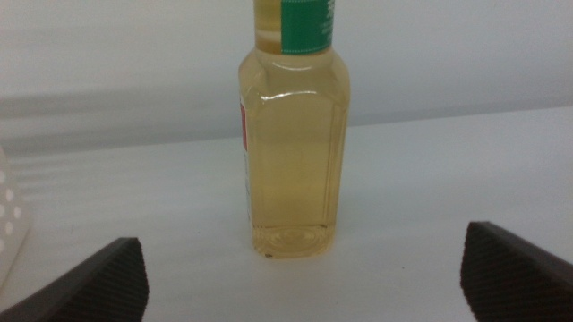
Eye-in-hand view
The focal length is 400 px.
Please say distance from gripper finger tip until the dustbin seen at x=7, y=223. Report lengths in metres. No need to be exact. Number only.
0.25
